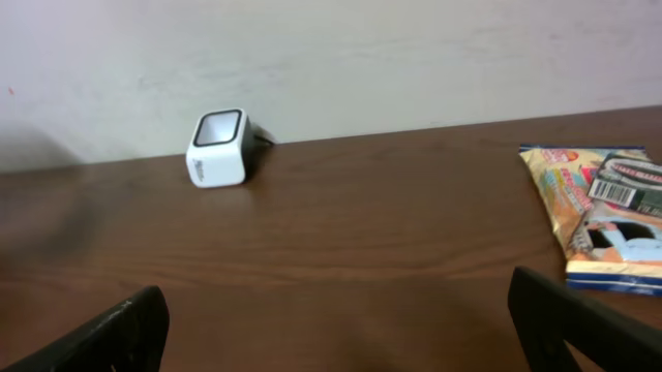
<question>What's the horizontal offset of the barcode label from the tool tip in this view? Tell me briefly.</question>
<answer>Looks like 255mm right.</answer>
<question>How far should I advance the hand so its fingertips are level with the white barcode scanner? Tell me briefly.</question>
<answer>Roughly 399mm.</answer>
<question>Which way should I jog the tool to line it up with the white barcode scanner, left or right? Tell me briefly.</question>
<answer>Going by the photo, left.</answer>
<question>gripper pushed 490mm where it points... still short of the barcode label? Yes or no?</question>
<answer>no</answer>
